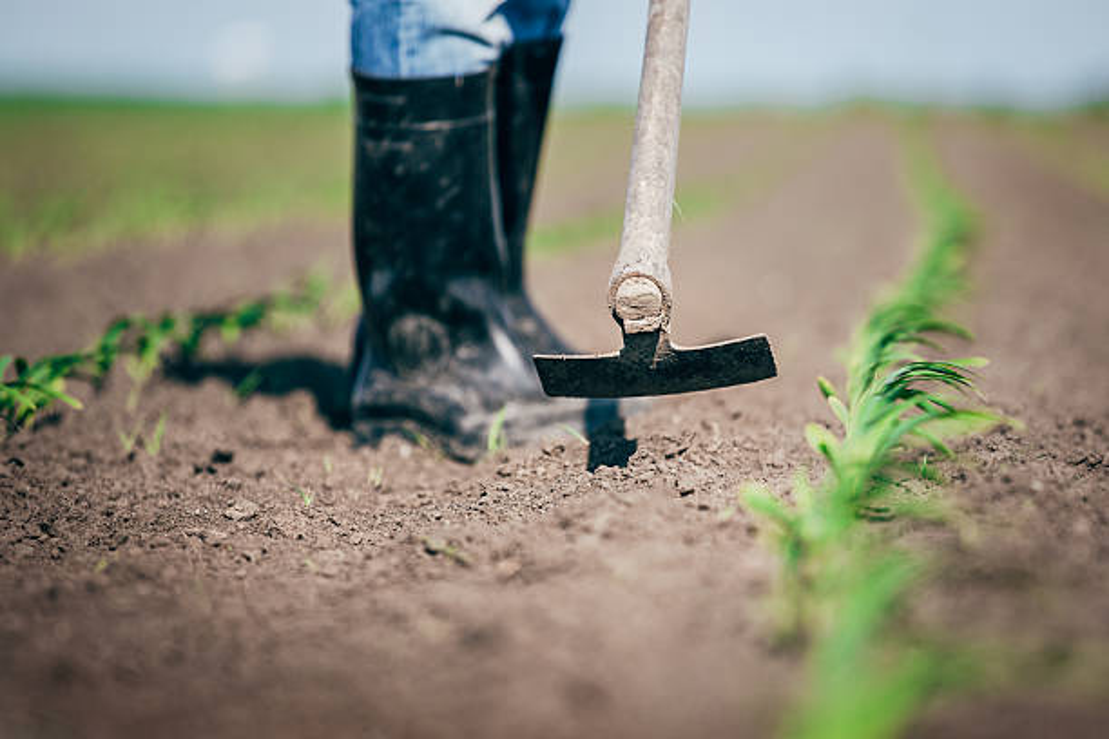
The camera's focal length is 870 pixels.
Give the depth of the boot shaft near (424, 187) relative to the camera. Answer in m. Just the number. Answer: 0.84
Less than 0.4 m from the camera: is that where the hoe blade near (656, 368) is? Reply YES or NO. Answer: NO.
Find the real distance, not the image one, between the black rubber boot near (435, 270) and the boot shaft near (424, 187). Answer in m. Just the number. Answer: 0.08
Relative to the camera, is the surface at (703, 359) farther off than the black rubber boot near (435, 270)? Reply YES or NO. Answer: NO.
